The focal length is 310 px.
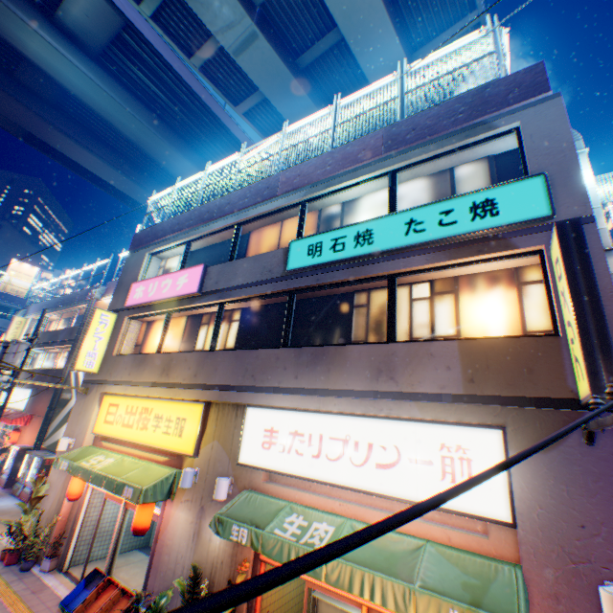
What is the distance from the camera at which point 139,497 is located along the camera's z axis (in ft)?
24.3

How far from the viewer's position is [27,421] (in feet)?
64.9

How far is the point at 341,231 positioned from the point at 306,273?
1392 millimetres

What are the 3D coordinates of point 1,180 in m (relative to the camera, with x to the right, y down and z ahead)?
(-73.53, -30.36, 73.88)

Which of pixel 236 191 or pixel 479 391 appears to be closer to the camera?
pixel 479 391

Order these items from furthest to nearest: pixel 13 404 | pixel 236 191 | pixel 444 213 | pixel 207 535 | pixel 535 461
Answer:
pixel 13 404, pixel 236 191, pixel 207 535, pixel 444 213, pixel 535 461

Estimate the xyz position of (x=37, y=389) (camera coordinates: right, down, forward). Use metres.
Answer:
(-19.33, 5.96, 22.05)

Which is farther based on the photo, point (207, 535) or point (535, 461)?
point (207, 535)

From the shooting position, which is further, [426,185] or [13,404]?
[13,404]

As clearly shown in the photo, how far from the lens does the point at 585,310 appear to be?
404 cm

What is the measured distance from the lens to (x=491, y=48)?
7.62 meters

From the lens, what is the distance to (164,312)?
11.3 meters

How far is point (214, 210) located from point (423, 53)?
14.9 m

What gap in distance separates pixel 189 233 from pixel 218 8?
1158 centimetres

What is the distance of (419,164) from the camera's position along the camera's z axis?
7551mm

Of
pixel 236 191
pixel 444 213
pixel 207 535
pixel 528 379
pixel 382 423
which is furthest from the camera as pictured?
pixel 236 191

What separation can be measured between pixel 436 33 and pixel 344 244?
1632 centimetres

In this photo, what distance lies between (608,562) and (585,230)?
4.68m

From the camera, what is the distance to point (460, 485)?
1265 millimetres

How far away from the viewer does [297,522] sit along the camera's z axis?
570 cm

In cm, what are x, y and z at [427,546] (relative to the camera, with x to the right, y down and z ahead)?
(185, 366, 468)

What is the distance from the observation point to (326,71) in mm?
18109

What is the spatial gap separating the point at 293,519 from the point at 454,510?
2.86 metres
